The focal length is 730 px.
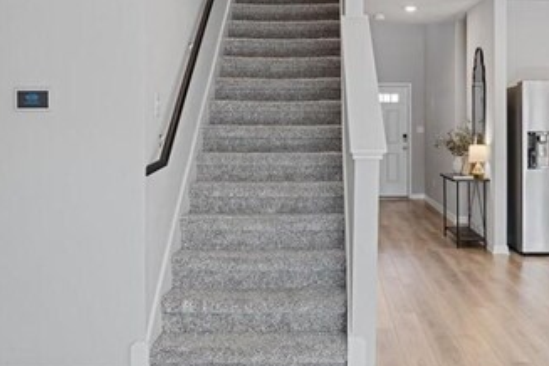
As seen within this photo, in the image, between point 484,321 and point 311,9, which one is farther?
point 311,9

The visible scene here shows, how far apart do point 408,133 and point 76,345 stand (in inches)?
352

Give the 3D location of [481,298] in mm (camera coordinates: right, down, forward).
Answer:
(1553, 864, 5464)

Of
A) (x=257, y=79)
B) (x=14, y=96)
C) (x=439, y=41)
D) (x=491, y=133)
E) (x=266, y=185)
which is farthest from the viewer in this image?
(x=439, y=41)

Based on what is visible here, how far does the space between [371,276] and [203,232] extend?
4.03ft

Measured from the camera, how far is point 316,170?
484 centimetres

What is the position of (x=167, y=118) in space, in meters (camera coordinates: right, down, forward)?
(-0.60, -0.37, 4.21)

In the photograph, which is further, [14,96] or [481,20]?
[481,20]

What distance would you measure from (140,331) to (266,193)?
125 cm

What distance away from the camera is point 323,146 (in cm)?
507

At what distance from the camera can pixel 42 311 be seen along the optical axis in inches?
148

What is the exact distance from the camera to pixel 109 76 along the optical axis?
3.66 metres

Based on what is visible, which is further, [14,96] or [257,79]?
[257,79]

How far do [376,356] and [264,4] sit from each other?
11.6 ft

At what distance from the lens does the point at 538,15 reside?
7783mm

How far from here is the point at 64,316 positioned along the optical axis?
3.76 m

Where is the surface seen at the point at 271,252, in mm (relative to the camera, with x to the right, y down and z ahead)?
(-14, 405, 4360)

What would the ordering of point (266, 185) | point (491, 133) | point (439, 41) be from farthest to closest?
point (439, 41)
point (491, 133)
point (266, 185)

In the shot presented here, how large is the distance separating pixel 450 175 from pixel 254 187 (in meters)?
4.11

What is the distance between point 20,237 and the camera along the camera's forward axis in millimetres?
3742

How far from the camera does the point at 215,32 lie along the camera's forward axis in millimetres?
5631

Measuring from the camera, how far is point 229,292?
416cm

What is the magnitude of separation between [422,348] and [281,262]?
976 mm
